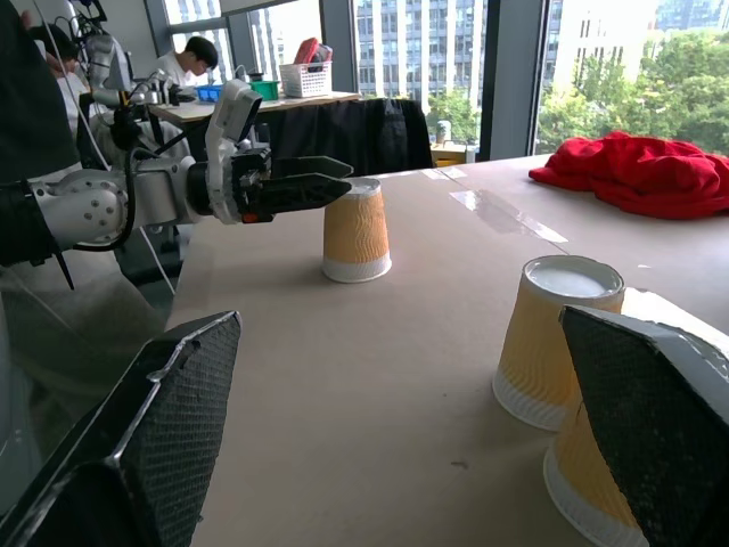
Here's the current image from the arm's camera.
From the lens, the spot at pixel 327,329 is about 0.354 meters away.
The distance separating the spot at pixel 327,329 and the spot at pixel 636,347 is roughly 0.290 meters.
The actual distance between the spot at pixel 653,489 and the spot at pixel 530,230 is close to 0.461 meters.
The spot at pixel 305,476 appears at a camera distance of 0.234 meters.
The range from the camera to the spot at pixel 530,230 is 0.499 meters.
